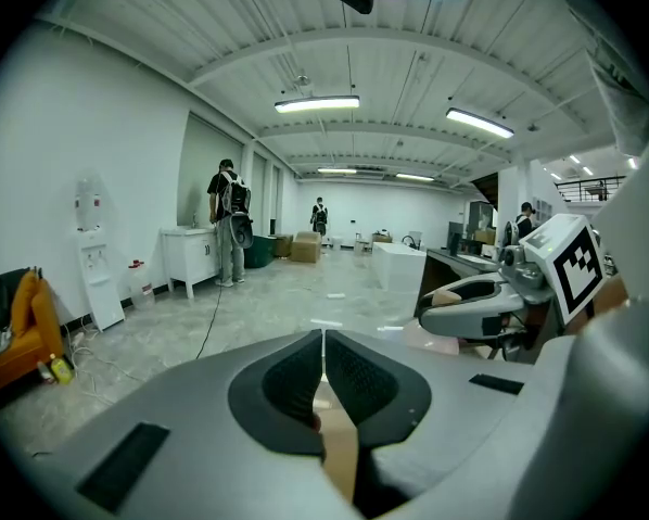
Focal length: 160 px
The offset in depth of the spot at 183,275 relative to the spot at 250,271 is -1.2 m.
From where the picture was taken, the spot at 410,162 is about 3.9 m away.
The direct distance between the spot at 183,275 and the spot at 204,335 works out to 0.9 m.
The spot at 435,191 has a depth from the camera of 4.5 m.
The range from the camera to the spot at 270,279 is 2.5 m.
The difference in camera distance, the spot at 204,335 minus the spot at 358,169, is -3.4 m.
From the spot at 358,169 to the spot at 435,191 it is 2.7 m.
